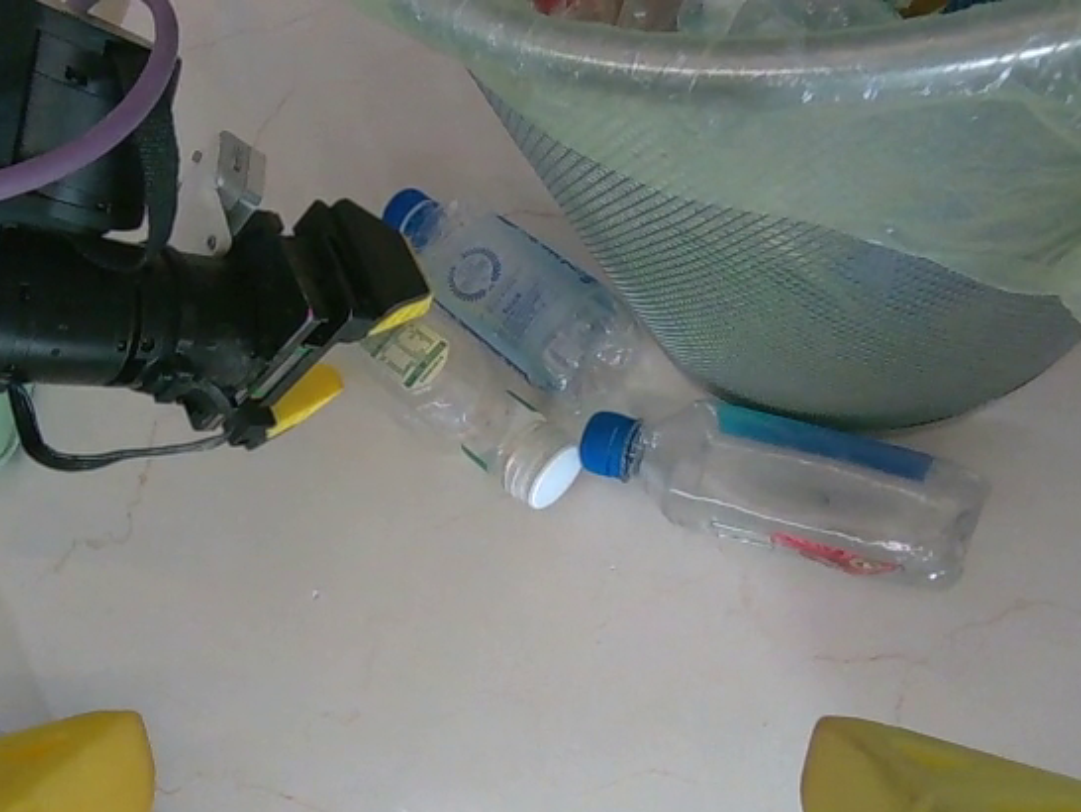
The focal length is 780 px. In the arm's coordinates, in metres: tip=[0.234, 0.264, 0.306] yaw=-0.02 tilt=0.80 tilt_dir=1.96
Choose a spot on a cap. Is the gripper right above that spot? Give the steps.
Cap: pixel (610, 434)
Spot straight below the gripper: (717, 697)
Gap right in the picture ≈ -0.034 m
Gap up in the picture ≈ 0.116 m
Picture right, in the arm's axes = (cos(yaw), sin(yaw)) = (cos(-0.02), sin(-0.02)) = (1.000, -0.020)
Picture up, in the arm's axes = (-sin(yaw), cos(yaw)) = (0.020, 1.000)
Move = gap right × picture right + gap up × picture up = -0.034 × (1.000, -0.020) + 0.116 × (0.020, 1.000) = (-0.032, 0.117) m
Target = tip + move = (0.234, 0.264) + (-0.032, 0.117) = (0.202, 0.381) m
Distance to move = √((-0.032)² + 0.117²) = 0.121 m
Lined up (within 0.02 m)? 0.121 ≥ 0.02, so no
